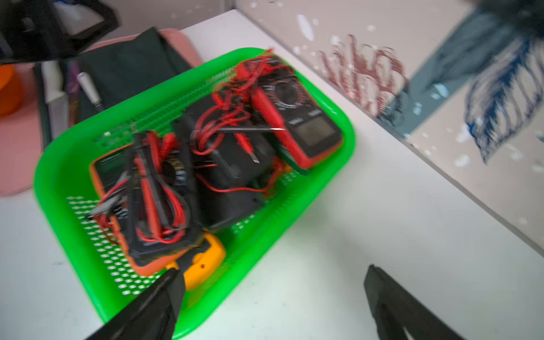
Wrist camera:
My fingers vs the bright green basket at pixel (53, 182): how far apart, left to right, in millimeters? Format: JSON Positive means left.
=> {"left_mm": 246}
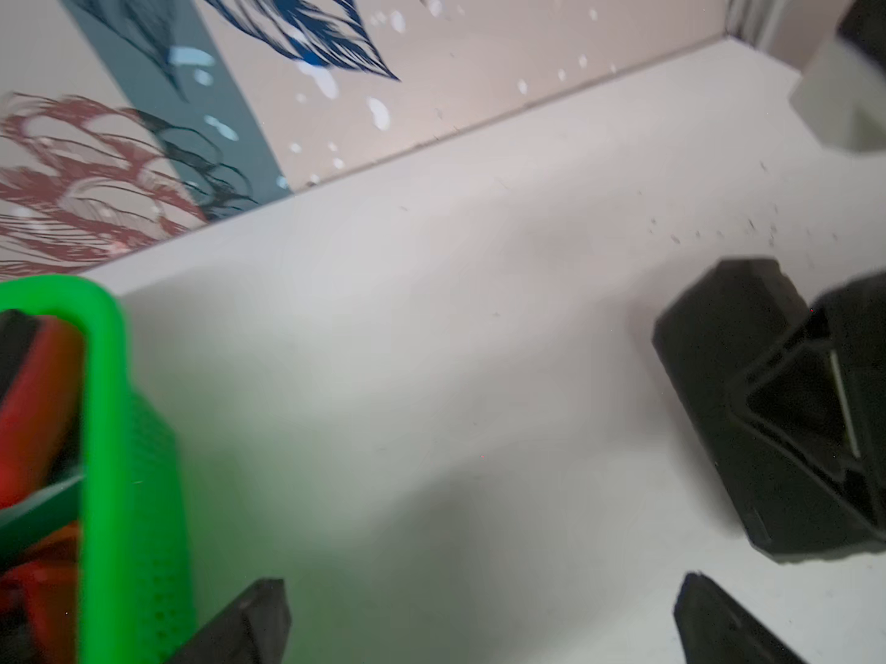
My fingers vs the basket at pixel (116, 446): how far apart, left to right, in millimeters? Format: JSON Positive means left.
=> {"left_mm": 139}
